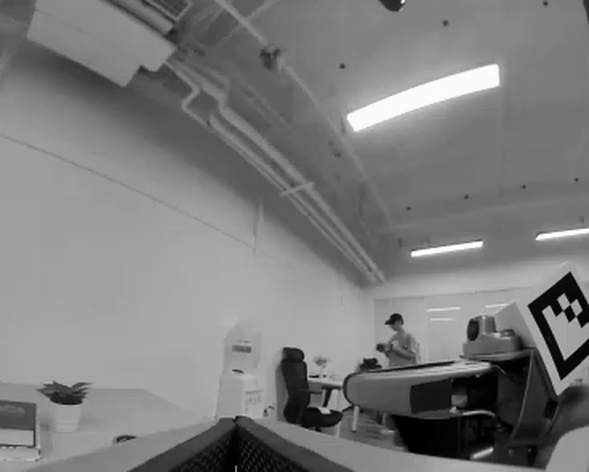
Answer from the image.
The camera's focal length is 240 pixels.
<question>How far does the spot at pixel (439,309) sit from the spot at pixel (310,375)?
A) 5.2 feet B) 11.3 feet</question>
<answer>B</answer>
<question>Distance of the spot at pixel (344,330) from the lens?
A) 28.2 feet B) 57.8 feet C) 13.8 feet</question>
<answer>C</answer>
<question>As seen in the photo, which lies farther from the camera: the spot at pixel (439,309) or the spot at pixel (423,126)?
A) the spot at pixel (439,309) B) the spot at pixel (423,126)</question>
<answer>A</answer>
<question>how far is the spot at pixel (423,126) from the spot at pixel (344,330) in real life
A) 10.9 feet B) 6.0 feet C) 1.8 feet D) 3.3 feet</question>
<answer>A</answer>
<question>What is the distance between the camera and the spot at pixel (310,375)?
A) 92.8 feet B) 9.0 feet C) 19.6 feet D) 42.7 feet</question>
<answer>B</answer>
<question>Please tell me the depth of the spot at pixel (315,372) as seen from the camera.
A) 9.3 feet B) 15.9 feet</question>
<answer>A</answer>
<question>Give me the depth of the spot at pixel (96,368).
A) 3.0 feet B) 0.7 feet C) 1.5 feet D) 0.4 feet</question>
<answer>A</answer>
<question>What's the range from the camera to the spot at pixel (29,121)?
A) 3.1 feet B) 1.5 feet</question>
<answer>A</answer>
